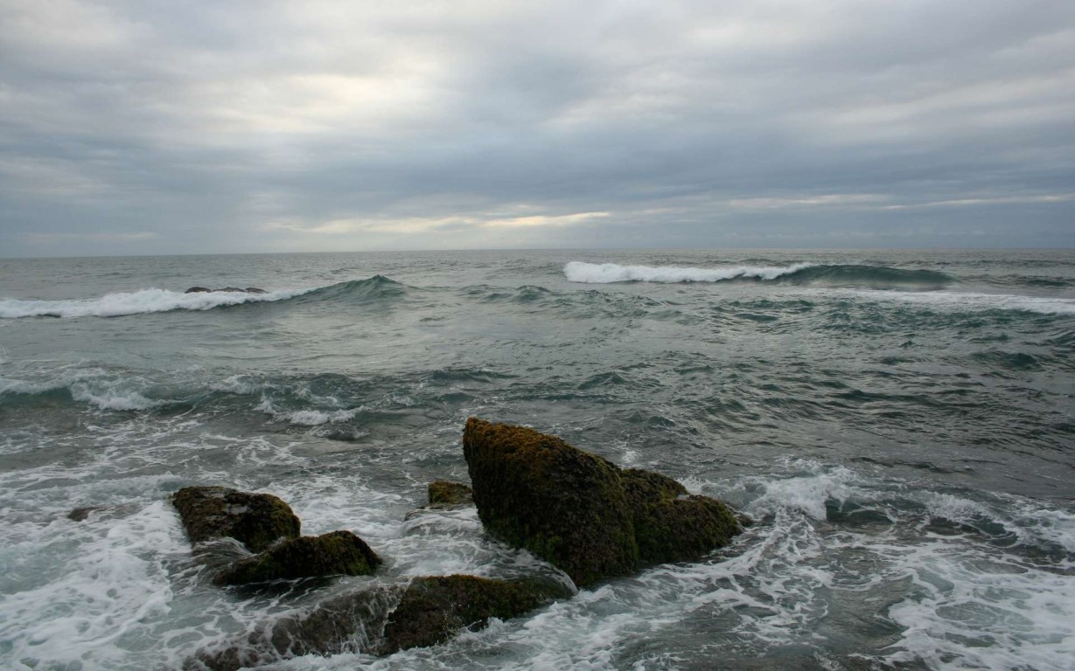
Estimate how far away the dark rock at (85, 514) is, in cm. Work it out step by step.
Opposite edges: (67, 518), (100, 507)
True span: about 33.9 cm
Span in the image = sqrt((100 - 67)^2 + (518 - 507)^2) = 35 px
Focal length: about 590 px
Distance = focal length * true span / span in the image = 590 * 33.9 / 35 = 571.5 cm
